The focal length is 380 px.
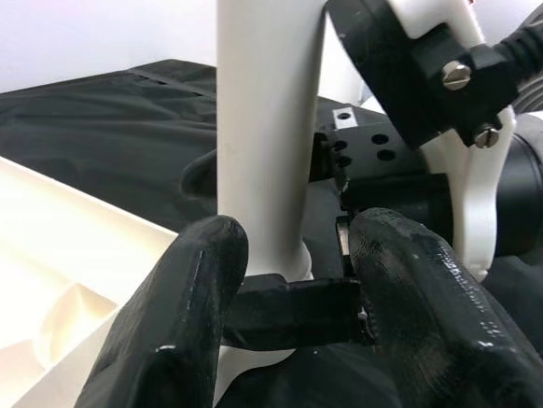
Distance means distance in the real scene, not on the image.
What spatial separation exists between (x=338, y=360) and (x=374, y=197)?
0.101 meters

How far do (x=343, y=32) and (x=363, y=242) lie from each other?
0.053 m

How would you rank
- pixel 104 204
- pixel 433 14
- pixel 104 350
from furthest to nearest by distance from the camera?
1. pixel 104 204
2. pixel 433 14
3. pixel 104 350

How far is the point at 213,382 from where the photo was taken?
0.073 m

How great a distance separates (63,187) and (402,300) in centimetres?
20.8

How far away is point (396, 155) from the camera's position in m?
0.131

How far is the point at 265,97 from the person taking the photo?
12.6cm

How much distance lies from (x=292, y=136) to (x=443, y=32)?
0.059 metres

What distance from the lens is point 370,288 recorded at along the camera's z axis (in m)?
0.087

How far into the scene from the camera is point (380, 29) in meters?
0.091

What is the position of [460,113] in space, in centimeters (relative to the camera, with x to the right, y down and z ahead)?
(4.7, -2.3, 9.5)

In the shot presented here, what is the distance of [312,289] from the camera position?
0.368ft

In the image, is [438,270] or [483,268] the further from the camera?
[483,268]

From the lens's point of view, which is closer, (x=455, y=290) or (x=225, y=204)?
(x=455, y=290)

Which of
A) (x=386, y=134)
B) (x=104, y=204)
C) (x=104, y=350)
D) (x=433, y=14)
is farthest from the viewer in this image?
(x=104, y=204)

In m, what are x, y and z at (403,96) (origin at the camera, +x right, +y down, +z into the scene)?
(0.034, -0.028, 0.098)

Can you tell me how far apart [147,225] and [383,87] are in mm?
141

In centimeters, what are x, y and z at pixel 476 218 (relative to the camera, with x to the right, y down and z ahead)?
(6.1, 0.4, 11.3)

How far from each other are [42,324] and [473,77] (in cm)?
19.6

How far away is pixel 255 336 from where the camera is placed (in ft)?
0.364

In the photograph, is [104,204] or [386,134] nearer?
[386,134]

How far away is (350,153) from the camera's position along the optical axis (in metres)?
0.137

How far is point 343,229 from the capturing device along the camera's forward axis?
0.125 meters
